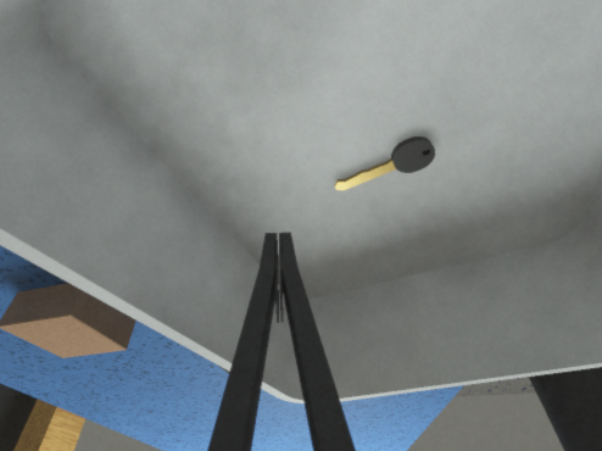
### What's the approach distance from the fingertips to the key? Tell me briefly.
About 4.7 cm.

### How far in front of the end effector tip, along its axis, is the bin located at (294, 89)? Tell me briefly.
About 5.1 cm along the axis.

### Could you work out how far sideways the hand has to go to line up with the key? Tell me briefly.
Maybe 6.4 cm right.

